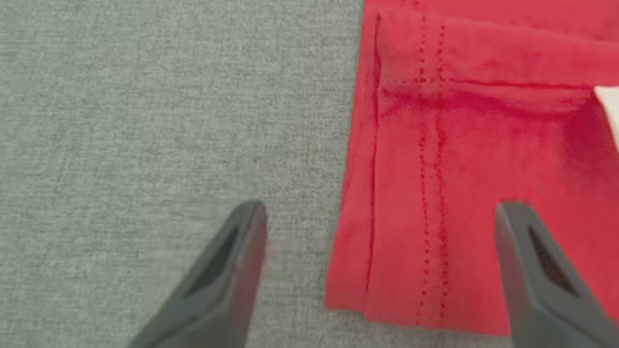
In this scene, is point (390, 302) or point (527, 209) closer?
point (527, 209)

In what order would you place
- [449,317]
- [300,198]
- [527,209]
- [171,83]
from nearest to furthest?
[527,209], [449,317], [300,198], [171,83]

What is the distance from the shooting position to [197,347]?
0.259 feet

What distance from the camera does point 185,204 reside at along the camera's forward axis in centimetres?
15.7

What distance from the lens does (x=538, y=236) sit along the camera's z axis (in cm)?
9.0

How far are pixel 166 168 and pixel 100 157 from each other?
0.020 m

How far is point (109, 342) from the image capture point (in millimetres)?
142

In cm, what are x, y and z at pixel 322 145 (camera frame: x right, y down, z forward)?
(0.3, -0.8, 16.1)

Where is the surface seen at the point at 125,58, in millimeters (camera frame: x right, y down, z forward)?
(-57, -36, 183)

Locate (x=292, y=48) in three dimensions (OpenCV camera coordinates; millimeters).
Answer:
(-5, -39, 180)

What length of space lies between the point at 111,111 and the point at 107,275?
5.0 centimetres

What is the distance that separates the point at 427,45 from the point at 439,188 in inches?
1.42

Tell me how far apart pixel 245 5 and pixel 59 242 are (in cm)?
9.2

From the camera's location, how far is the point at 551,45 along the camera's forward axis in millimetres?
138

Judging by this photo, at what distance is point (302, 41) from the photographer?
18.1 centimetres

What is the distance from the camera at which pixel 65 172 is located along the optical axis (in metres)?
0.165

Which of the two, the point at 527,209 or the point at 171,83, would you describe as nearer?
the point at 527,209

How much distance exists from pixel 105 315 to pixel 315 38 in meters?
0.099

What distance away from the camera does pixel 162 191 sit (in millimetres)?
159

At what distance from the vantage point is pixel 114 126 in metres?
0.171

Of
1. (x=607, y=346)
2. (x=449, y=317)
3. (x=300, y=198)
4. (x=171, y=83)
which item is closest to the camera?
(x=607, y=346)

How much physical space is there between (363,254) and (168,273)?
1.94 inches

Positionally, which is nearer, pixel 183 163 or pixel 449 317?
pixel 449 317
